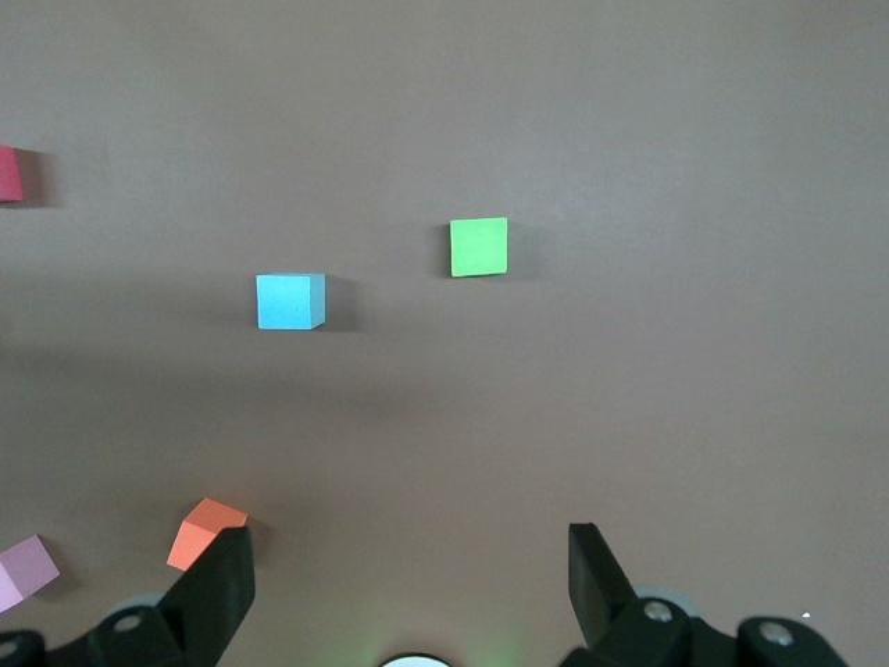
<question>For a narrow frame that holds only half the photo, right or left, which half should go in so the light blue block near <292, 299> is included?</question>
<answer>left</answer>
<question>Hooking the purple block near <29, 569> and towing it leftward across the picture would take it which way, away from the centre or toward the centre?</question>
<answer>away from the centre</answer>
<question>Which way would a fan aimed from the green block near <477, 239> at the light blue block near <292, 299> push the air, right or left as seen by the camera?</question>
<answer>left</answer>
<question>Counting the green block near <477, 239> and the purple block near <29, 569>, how many lie further left in the image than the purple block near <29, 569>: none or one?</question>
<answer>none</answer>
<question>Hit the pink block near <10, 181> from its left side, as seen in the image: would it move toward the picture's middle?</question>
<answer>yes</answer>
